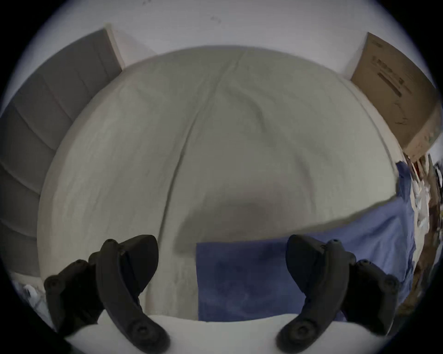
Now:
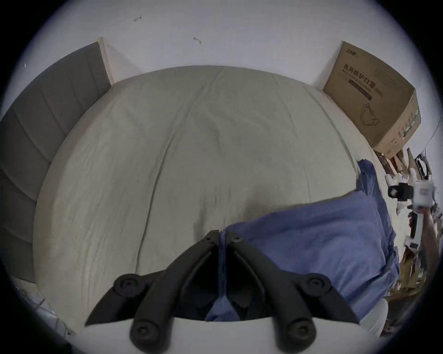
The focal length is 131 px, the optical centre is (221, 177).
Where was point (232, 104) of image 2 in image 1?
[268, 81]
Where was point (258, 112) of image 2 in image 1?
[299, 92]
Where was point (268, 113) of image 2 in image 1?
[310, 95]
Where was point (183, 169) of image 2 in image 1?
[216, 159]
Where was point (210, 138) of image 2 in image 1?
[250, 117]
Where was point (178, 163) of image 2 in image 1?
[208, 149]
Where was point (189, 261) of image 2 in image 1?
on the gripper
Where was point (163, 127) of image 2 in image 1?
[183, 103]
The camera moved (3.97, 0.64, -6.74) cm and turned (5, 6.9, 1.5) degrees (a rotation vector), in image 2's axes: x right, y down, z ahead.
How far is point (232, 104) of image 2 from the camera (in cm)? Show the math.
Same point in image 1: (268, 81)
Lens distortion: too large to triangulate
Depth by eye ~ 32.9 cm
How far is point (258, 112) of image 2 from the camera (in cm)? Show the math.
Same point in image 1: (299, 92)
Lens distortion: too large to triangulate
Depth by eye ~ 31.8 cm
